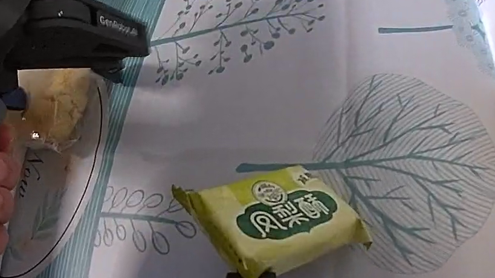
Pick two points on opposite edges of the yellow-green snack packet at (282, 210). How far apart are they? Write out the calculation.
Real size ≈ 5.0 cm
Edge pixels: (211, 243), (331, 188)
Size in pixels = √((331 - 211)² + (243 - 188)²) = 132 px
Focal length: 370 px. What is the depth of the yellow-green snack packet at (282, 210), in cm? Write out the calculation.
Depth = focal length × real size / size in pixels = 370 × 5.0 / 132 = 14.0 cm
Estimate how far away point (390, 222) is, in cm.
16.1
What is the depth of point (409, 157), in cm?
16.6
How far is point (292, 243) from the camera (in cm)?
12.4
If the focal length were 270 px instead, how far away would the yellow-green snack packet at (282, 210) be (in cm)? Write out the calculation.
Depth = focal length × real size / size in pixels = 270 × 5.0 / 132 = 10.2 cm
